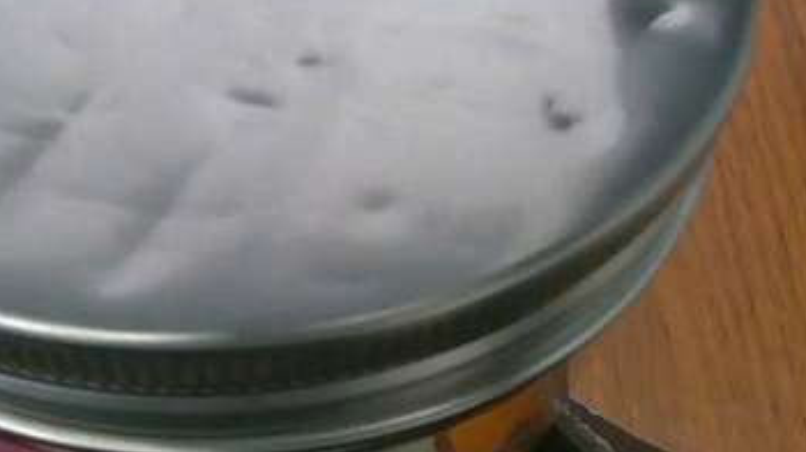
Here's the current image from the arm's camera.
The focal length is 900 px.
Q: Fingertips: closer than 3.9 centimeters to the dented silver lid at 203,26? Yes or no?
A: no
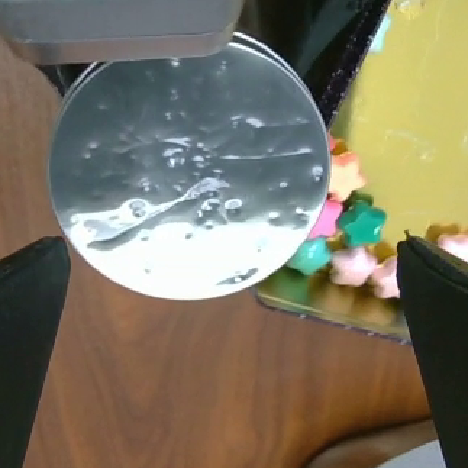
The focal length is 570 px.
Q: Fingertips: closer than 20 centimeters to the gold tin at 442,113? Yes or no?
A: yes
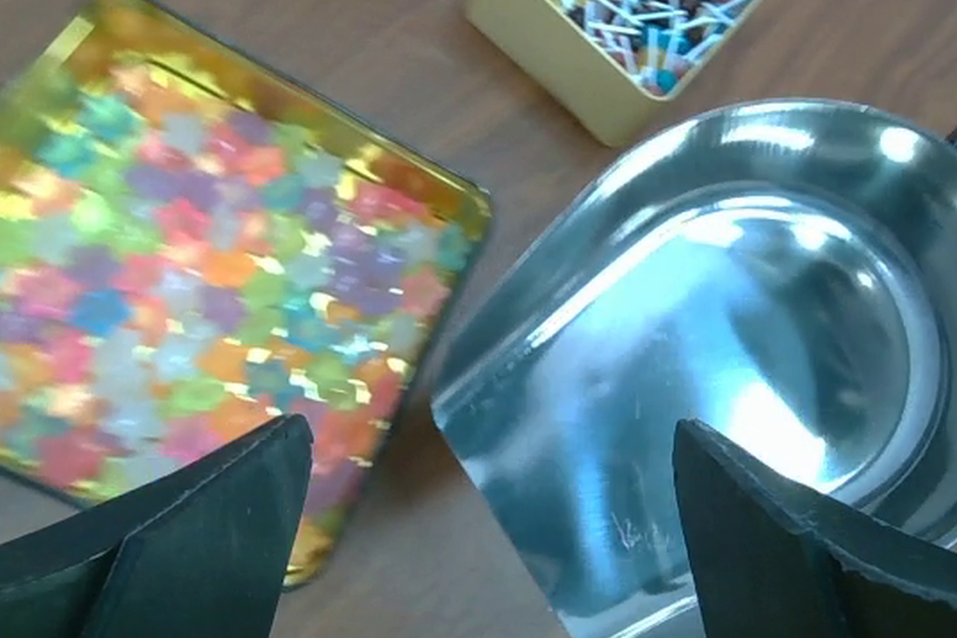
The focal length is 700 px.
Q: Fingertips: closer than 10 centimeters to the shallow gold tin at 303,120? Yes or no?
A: no
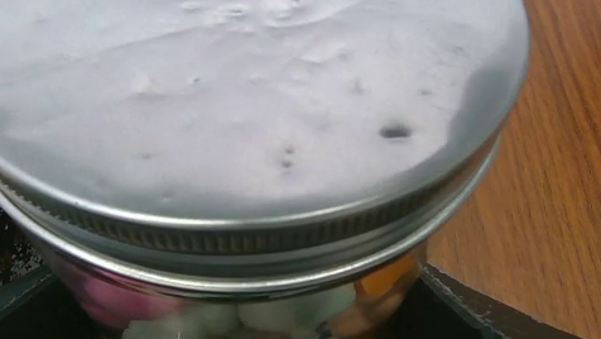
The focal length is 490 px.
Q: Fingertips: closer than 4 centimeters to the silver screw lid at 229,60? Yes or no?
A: no
